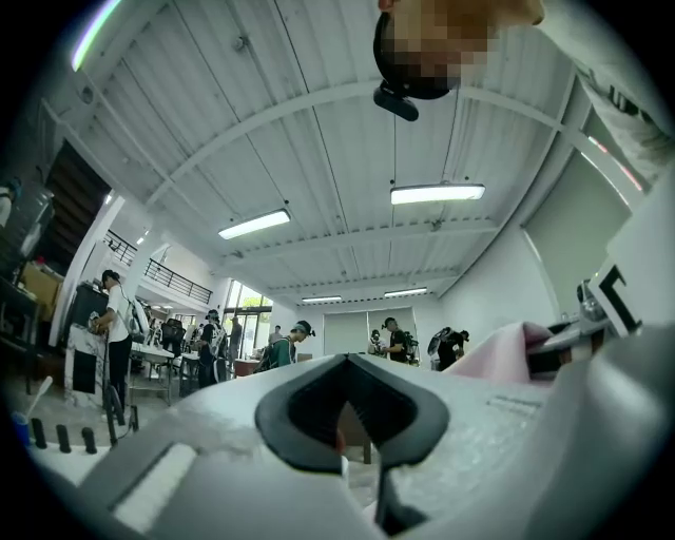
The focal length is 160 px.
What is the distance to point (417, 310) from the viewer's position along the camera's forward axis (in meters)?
4.727

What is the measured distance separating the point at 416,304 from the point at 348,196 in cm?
416.5

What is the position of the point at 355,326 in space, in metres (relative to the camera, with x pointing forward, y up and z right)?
(5.038, -1.730, 0.427)

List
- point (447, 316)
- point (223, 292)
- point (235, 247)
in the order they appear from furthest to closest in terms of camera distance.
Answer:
point (223, 292) → point (447, 316) → point (235, 247)

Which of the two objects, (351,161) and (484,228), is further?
(484,228)

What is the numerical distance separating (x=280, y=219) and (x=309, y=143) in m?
0.932

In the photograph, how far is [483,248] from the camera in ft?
8.233

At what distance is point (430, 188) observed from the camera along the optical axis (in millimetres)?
1452

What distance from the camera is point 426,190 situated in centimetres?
147.7

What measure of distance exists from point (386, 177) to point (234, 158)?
5.747 feet

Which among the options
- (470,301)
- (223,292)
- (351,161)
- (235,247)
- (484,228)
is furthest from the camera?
(223,292)

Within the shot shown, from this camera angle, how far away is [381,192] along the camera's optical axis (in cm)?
186.9

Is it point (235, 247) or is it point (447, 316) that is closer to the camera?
point (235, 247)

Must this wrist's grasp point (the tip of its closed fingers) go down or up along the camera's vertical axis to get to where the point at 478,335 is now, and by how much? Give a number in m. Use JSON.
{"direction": "down", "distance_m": 1.400}

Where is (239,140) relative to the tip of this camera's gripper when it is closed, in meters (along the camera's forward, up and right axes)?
(1.059, 1.409, -1.056)

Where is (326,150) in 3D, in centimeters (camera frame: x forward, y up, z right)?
(139.0, 126.9, -16.9)

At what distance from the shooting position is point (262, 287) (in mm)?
4143

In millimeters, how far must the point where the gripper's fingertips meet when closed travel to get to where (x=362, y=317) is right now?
5222

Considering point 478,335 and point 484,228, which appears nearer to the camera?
point 484,228

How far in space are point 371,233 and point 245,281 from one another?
318.4 cm

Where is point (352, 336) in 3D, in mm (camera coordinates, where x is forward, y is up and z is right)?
(4939, -2056, 321)

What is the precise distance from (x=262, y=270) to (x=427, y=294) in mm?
4951

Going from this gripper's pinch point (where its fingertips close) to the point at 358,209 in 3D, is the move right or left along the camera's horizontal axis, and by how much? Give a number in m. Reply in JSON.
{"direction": "right", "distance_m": 0.204}

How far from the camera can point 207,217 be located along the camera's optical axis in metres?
2.014

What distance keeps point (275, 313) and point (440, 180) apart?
5.656 metres

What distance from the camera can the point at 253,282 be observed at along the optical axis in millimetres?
3844

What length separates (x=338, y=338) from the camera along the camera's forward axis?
4.983 meters
